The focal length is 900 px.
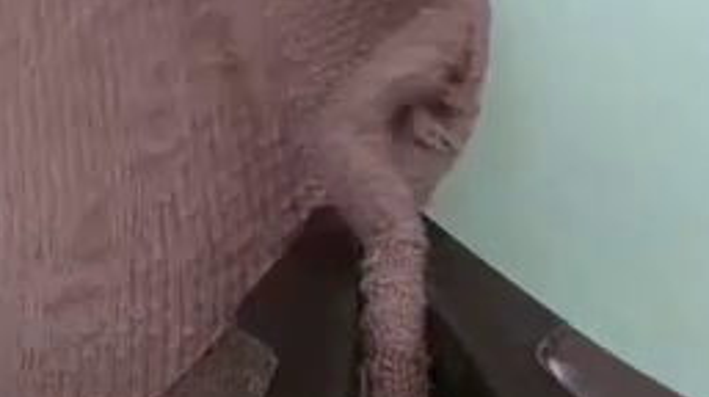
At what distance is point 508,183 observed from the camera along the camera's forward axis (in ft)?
0.448

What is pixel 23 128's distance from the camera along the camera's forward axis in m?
0.139

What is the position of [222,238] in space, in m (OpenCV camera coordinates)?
(-0.020, 0.006, 0.135)

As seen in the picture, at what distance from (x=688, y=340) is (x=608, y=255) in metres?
0.016

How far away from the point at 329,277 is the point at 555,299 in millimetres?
56

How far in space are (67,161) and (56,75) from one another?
14mm

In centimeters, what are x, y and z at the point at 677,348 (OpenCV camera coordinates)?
(4.6, 2.1, 13.5)

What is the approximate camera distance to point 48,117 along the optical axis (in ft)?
0.458

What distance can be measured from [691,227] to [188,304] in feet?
0.251

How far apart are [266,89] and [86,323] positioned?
0.045 meters

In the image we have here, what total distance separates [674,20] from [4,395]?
0.397 feet

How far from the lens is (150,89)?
0.457ft

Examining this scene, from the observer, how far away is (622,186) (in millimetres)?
140

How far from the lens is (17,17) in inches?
5.55

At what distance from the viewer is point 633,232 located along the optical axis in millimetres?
138

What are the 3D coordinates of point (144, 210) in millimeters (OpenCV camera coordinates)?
(-32, 2, 137)

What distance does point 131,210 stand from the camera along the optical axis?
0.449ft

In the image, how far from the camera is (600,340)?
133 mm
